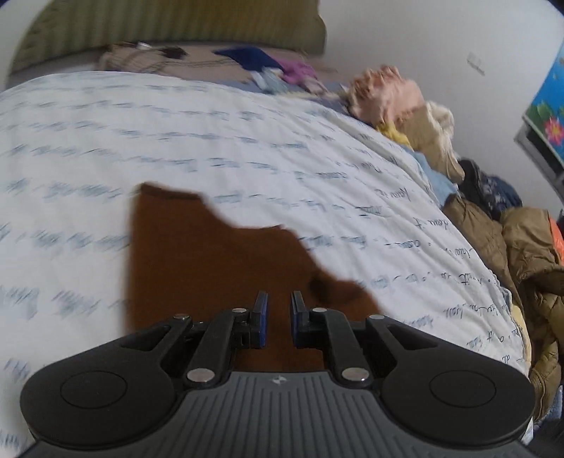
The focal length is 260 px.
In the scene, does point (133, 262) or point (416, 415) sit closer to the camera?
point (416, 415)

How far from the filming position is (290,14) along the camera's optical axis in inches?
48.05

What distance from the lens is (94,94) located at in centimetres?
32.2

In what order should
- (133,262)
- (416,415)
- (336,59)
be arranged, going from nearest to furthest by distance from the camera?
(416,415) < (133,262) < (336,59)

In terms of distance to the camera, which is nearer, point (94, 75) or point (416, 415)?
point (416, 415)

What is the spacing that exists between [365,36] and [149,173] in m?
2.052

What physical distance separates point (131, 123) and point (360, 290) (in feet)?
1.246

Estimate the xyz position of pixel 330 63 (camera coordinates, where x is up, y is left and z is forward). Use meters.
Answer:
(1.397, -0.409, 1.805)

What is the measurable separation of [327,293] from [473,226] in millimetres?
430

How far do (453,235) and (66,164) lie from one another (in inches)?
24.86

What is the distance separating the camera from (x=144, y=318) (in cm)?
18.1

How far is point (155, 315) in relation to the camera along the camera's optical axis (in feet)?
0.611

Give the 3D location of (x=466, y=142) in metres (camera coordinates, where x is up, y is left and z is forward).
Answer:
(0.681, -1.381, 1.519)

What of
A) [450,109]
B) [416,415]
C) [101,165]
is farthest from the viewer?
[450,109]

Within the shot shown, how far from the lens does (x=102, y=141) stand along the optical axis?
0.278 m

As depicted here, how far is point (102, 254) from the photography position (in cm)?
20.2

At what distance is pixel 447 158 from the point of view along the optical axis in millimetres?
715

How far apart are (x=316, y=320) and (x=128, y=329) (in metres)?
0.159

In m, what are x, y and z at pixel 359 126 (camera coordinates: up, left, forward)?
(0.257, -0.187, 0.576)

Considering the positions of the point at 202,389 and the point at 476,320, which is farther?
the point at 476,320

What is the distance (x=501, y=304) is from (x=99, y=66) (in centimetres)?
135.1

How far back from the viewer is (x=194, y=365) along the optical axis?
63 millimetres

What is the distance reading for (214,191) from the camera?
12.07 inches
